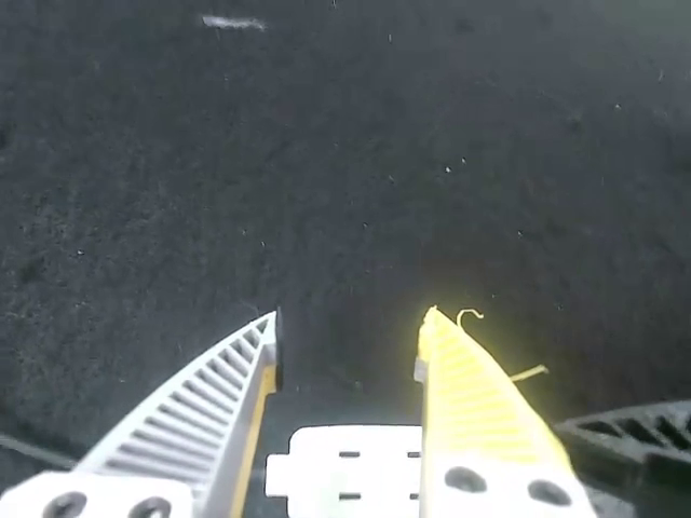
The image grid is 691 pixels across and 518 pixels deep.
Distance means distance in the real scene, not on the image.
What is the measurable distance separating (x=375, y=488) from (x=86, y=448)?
3.67 inches

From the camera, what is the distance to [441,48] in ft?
0.91

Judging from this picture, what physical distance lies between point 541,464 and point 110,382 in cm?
14.4

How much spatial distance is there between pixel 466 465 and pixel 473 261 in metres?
0.15

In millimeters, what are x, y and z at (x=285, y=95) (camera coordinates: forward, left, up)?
(242, 23, 77)

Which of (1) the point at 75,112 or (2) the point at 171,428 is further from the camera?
(1) the point at 75,112

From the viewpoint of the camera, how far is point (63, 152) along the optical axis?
0.680 ft

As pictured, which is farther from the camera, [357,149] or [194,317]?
[357,149]

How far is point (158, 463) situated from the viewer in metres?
0.08

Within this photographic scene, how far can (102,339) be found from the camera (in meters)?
0.17

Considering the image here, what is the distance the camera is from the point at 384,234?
0.21m

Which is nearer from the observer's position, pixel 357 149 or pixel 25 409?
pixel 25 409

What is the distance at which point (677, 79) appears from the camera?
0.30 meters

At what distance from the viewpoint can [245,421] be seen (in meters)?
0.10

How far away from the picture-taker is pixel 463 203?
229 mm

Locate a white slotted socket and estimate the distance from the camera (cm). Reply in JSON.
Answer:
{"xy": [342, 475], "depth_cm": 15.2}

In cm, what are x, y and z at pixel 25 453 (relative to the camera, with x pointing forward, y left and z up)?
(15.5, 9.7, -6.4)

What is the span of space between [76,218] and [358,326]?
119 millimetres
